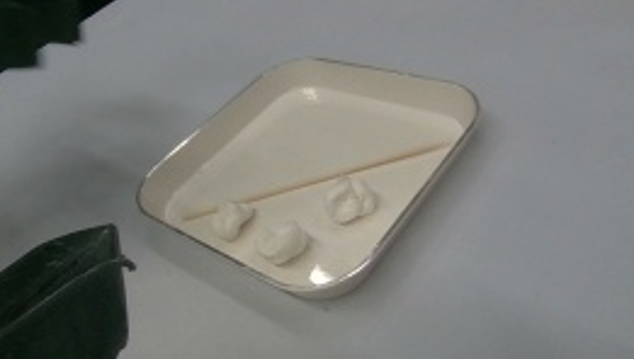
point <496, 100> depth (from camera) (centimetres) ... 30
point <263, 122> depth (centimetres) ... 34
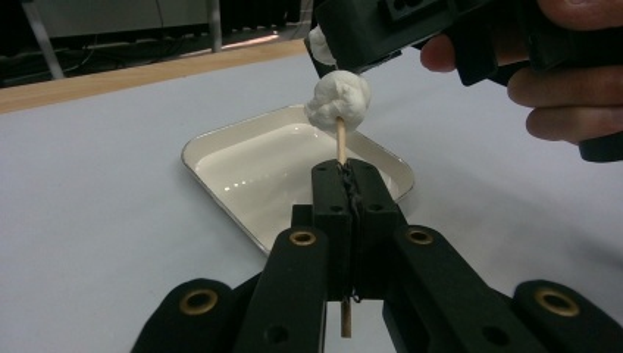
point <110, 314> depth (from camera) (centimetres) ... 17
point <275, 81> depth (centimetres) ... 40
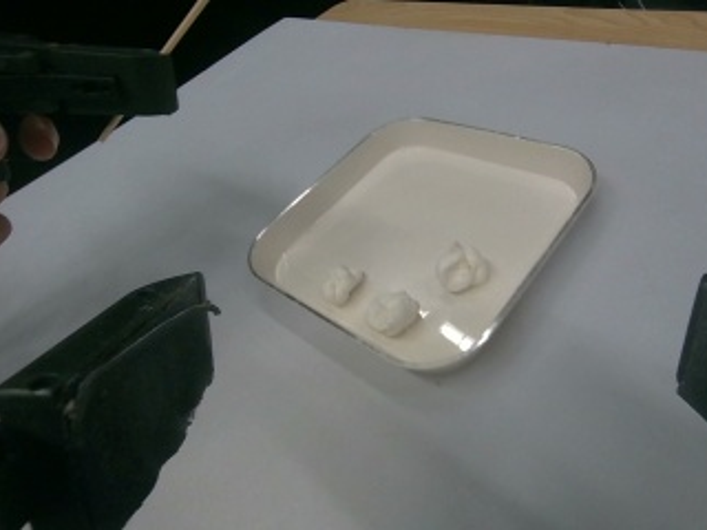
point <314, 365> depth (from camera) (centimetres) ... 23
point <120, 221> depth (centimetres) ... 38
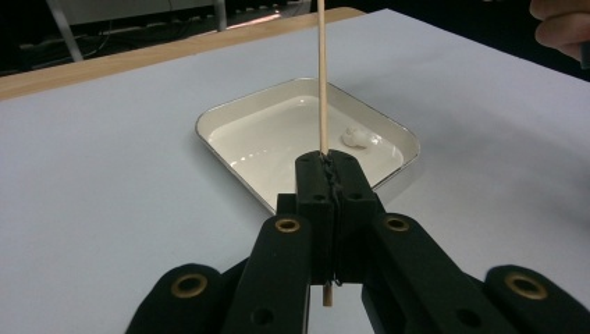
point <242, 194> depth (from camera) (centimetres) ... 22
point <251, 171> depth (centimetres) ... 24
